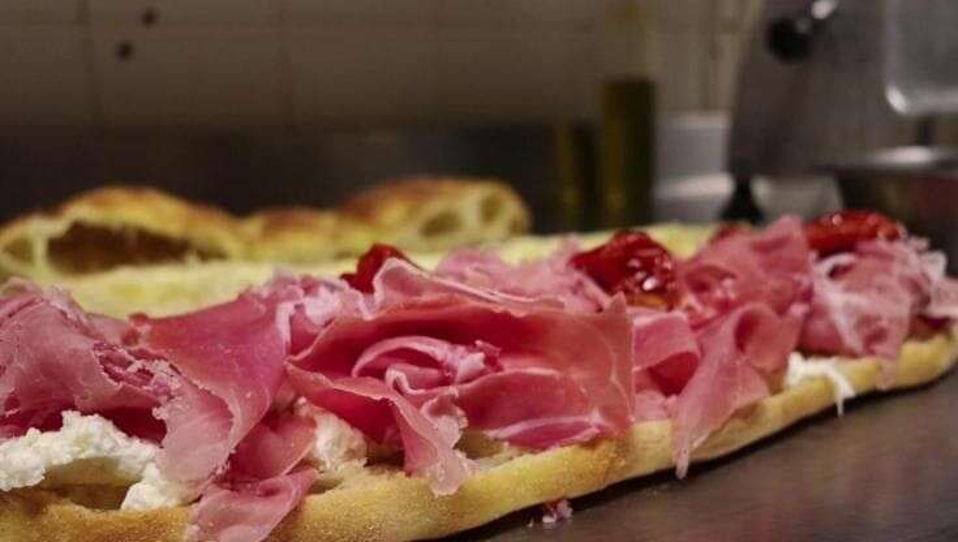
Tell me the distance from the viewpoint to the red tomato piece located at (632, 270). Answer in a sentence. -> From where the picture was taken, the red tomato piece located at (632, 270) is about 55.3 cm away.
